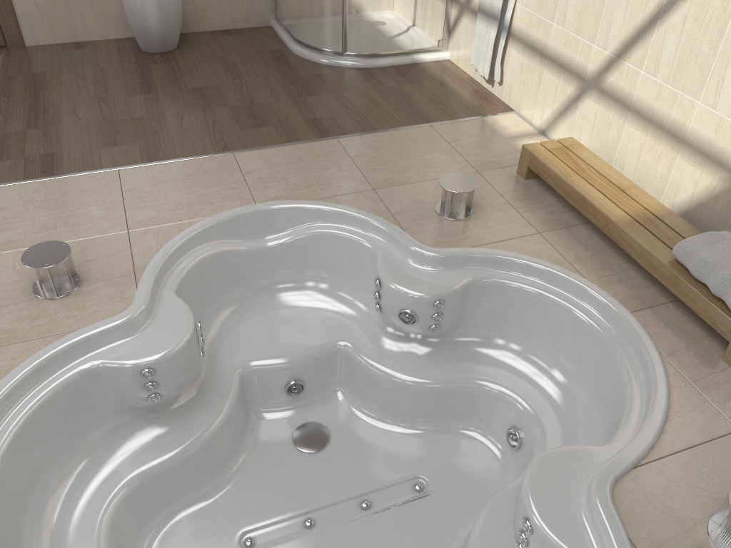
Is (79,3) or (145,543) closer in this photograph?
(145,543)

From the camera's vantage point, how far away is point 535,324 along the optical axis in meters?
2.36

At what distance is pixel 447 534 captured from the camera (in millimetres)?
2168

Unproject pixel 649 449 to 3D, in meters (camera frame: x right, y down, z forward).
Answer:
(0.75, 0.47, 1.68)

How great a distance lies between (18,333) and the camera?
1954mm

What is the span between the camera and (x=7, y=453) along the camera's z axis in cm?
171

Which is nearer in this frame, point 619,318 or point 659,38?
point 619,318

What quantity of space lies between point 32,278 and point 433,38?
106 inches

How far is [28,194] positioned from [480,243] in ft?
5.99

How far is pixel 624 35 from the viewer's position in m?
2.53

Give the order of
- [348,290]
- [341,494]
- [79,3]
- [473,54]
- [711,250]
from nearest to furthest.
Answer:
[711,250], [341,494], [348,290], [473,54], [79,3]

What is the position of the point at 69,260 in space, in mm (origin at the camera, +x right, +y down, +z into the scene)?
(-997, -47, 2133)

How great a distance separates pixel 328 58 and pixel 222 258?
1.82 m

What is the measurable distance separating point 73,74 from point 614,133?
9.43 ft

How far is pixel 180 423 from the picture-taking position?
7.17 ft

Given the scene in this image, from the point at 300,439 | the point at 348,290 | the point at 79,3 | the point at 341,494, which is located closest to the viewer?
the point at 341,494

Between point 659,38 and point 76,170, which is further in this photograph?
point 76,170

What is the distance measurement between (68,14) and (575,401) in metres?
3.61

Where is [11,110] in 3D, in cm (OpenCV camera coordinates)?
(-177, -81, 316)

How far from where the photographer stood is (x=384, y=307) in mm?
2379

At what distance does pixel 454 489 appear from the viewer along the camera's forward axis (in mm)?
2304

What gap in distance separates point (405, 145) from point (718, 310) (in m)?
1.57

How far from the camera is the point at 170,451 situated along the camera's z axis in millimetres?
2102
